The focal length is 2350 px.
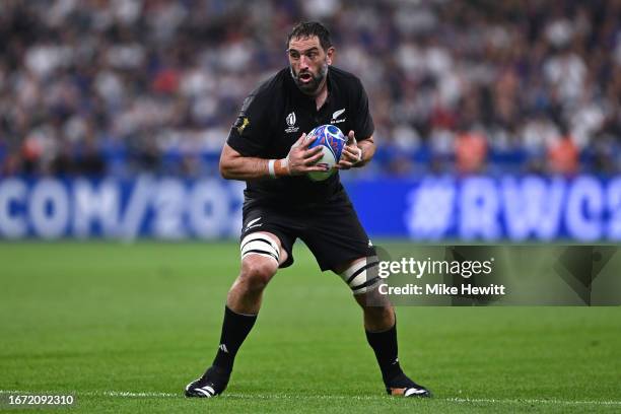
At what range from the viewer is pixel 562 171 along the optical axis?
47406 millimetres

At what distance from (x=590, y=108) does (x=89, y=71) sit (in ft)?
40.4

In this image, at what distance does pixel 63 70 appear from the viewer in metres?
56.7

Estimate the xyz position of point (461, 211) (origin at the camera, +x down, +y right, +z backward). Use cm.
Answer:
(9, 299, -4669)

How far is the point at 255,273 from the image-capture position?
1511 centimetres

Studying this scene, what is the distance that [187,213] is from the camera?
48.8 metres

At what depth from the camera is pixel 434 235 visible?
46812 mm

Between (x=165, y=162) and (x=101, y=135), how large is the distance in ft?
12.8

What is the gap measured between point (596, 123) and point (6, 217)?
13.2 meters

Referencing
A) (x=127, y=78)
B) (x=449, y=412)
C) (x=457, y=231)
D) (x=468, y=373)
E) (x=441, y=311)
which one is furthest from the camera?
(x=127, y=78)

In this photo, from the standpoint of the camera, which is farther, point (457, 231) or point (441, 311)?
point (457, 231)

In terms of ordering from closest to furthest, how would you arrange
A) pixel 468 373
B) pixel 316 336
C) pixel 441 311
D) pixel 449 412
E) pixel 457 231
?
1. pixel 449 412
2. pixel 468 373
3. pixel 316 336
4. pixel 441 311
5. pixel 457 231

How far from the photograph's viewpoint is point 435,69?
5491cm

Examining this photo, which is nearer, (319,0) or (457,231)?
(457,231)

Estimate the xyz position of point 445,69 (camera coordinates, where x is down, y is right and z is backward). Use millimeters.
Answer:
(-3208, 3160, -54906)

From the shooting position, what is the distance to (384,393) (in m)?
16.3

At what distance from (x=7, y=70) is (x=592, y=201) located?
17.2 meters

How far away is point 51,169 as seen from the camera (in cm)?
4975

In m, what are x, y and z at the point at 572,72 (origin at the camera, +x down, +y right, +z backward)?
(-3.07, 6.00, -53.81)

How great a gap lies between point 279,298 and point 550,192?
54.5 ft

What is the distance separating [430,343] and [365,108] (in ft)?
21.9

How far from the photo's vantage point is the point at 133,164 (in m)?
50.4

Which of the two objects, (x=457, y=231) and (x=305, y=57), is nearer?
(x=305, y=57)
